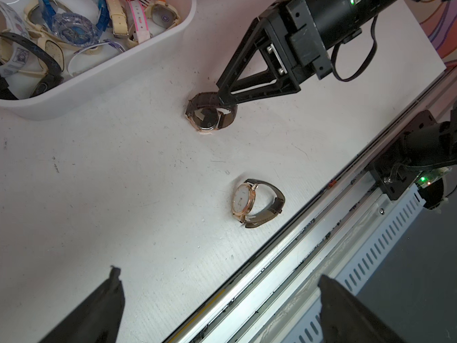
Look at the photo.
How far do the fingertips need to slide left or right to match up with the storage box seen at (104,83)?
1: 0.125 m right
2: 0.125 m left

2

how far do my fingers have to go to hit the brown-strap watch seen at (210,115), each way
(Unit: m)

0.009 m left / 0.011 m up / 0.212 m forward

How far away along the pointing direction is the storage box seen at (104,83) from the gripper fingertips?
1: 0.197 m
2: 0.354 m

1

